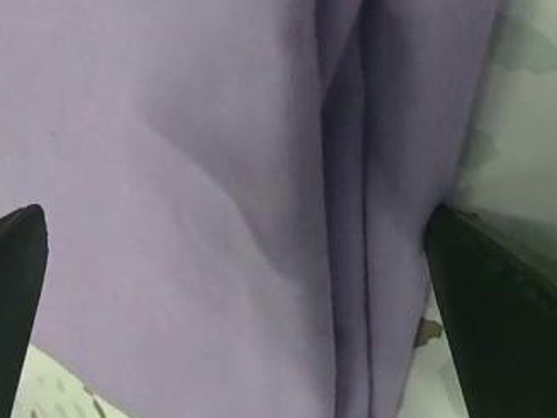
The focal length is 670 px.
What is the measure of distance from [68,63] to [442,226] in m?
0.109

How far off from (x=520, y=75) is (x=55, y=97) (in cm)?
13.2

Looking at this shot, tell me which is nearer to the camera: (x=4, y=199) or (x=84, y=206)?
(x=84, y=206)

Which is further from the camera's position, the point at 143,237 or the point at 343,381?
the point at 143,237

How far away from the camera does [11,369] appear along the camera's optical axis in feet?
0.417

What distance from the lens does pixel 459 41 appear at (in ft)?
0.392

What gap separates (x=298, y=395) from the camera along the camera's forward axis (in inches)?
6.76

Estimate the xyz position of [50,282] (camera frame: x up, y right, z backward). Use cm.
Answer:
(-2.7, -8.3, -24.2)

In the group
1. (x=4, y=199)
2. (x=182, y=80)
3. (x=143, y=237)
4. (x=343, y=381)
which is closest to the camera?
(x=182, y=80)

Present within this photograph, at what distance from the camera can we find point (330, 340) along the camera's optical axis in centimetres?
16.1

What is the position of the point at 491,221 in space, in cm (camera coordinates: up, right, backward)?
(-0.2, 4.5, -14.5)

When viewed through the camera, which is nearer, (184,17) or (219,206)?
(184,17)

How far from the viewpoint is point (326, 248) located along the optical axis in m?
0.148

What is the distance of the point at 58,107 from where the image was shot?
0.195 m

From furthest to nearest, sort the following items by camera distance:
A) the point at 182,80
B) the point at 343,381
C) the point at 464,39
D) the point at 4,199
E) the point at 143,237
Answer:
the point at 4,199
the point at 143,237
the point at 343,381
the point at 182,80
the point at 464,39

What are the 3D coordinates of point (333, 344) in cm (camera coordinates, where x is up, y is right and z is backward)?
(-3.2, 1.3, -16.4)

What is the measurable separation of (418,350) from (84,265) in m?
0.113

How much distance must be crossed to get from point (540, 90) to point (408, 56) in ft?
0.083

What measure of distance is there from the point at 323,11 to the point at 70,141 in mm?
111

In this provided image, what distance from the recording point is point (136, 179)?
7.33 inches

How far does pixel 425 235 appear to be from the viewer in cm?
15.1

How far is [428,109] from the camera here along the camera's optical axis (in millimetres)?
130

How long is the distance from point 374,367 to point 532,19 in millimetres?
96
